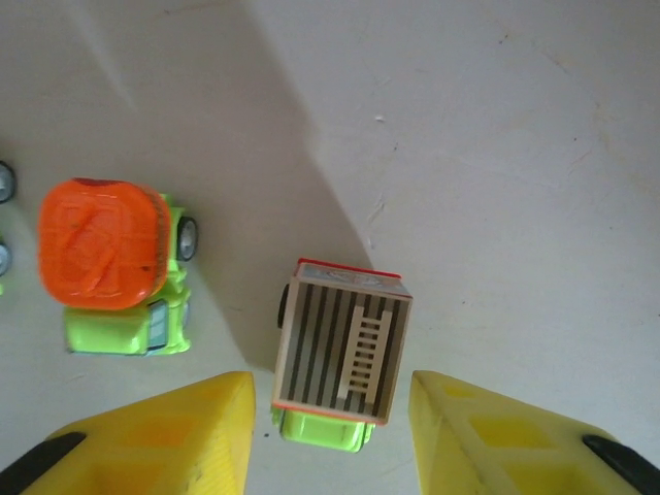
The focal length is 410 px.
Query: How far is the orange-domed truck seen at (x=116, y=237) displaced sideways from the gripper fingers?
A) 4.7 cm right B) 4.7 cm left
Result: B) 4.7 cm left
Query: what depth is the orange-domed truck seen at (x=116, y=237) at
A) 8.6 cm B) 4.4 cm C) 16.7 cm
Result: A) 8.6 cm
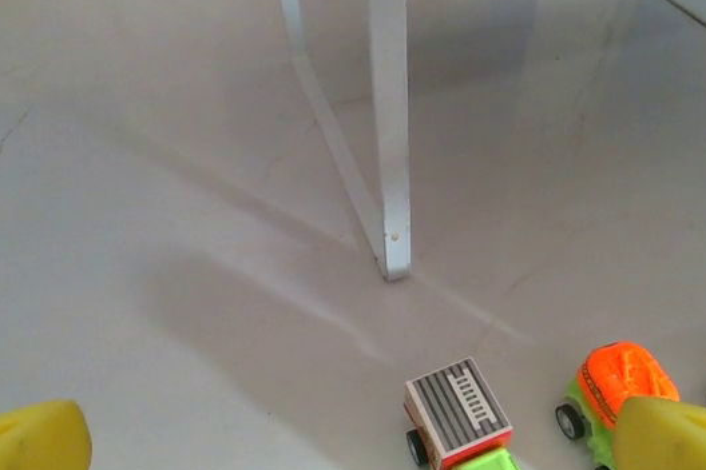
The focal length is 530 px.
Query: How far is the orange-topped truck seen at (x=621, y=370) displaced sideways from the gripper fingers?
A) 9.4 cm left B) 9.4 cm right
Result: B) 9.4 cm right
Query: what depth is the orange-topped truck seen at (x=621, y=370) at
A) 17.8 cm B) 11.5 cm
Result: A) 17.8 cm
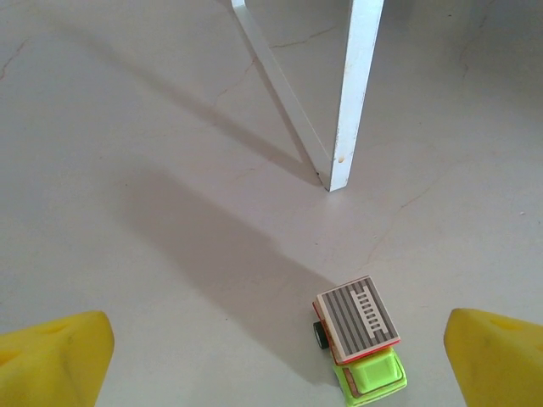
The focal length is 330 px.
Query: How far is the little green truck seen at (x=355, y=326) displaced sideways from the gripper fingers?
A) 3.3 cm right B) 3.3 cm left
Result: A) 3.3 cm right
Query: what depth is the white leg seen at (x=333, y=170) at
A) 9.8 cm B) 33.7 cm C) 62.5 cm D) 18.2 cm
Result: D) 18.2 cm
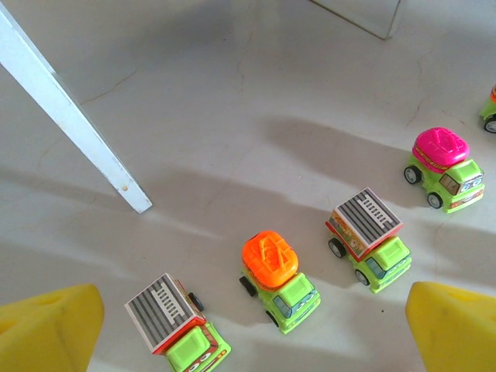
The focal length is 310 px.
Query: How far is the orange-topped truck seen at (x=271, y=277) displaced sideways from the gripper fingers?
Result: 1.0 cm right
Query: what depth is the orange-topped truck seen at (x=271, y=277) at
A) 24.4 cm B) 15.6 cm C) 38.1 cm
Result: B) 15.6 cm
